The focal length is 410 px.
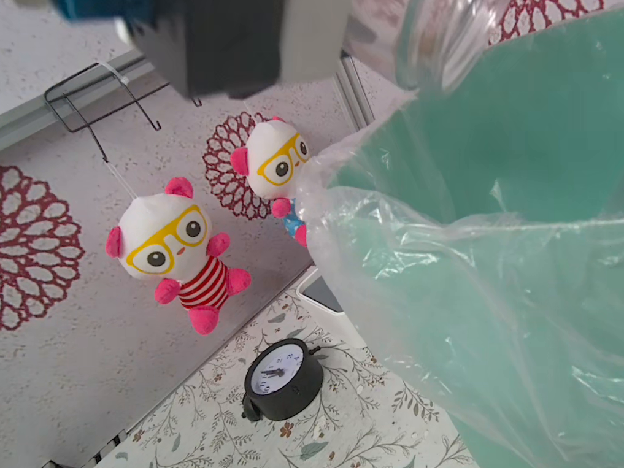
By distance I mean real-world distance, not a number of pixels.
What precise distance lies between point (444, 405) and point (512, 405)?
37 mm

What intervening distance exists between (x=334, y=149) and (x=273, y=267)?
557 mm

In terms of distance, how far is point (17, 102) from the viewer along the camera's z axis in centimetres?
60.3

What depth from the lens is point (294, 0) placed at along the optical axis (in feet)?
0.336

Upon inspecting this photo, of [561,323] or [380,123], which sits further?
[380,123]

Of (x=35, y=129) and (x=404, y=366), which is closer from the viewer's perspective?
(x=404, y=366)

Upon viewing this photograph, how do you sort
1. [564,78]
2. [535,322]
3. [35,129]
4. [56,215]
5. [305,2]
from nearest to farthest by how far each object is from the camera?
[305,2], [535,322], [564,78], [35,129], [56,215]

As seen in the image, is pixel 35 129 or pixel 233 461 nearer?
pixel 233 461

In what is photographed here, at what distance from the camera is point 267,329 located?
0.655m

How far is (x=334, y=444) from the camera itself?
16.36 inches

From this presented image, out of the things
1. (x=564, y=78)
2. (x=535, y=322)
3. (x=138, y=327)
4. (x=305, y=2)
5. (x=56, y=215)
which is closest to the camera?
(x=305, y=2)

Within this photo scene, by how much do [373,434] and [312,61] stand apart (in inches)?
14.72

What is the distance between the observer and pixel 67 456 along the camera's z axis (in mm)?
674

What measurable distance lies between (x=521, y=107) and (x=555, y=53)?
4.0 centimetres

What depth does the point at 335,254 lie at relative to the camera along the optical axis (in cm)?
17.7

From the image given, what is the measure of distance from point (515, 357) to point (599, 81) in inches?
8.46

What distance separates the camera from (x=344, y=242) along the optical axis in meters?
0.170

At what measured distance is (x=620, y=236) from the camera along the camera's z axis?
0.341 feet

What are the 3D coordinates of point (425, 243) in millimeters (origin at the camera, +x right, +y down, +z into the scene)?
(40, 3, 140)

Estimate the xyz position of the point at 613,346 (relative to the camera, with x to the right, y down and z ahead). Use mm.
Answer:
(100, 34, 119)

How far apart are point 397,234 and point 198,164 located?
61.7cm

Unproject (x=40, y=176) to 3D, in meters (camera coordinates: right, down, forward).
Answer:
(-0.348, -0.066, 0.624)

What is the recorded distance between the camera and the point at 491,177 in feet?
1.056
